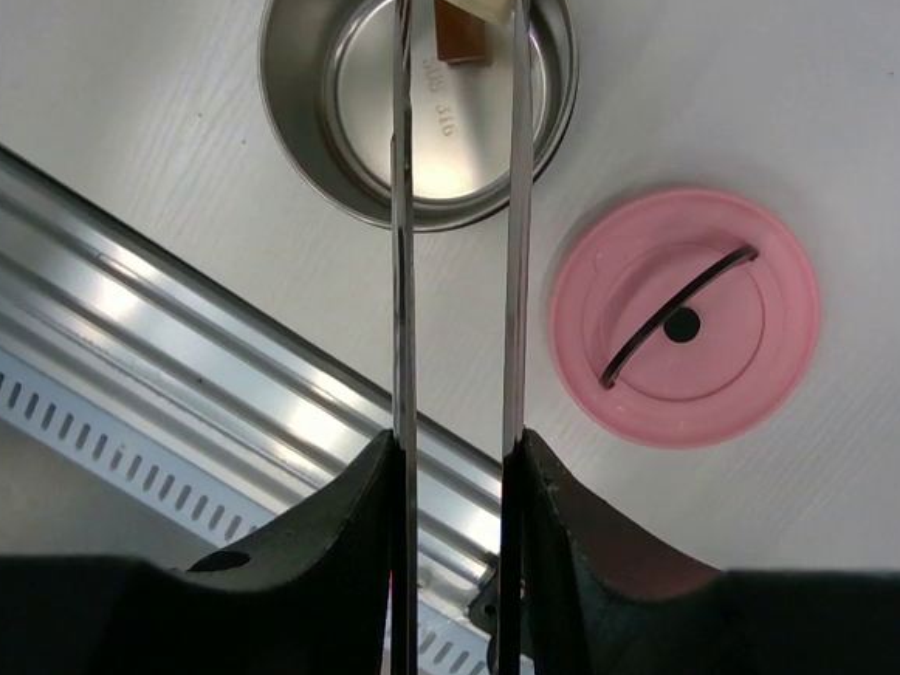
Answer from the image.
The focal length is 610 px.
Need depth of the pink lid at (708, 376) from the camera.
28.6 cm
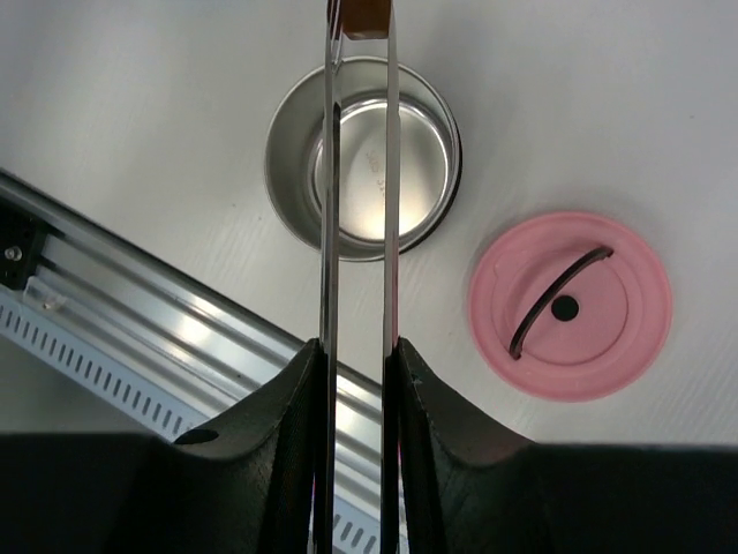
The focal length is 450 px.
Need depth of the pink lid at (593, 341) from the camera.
28.6 cm
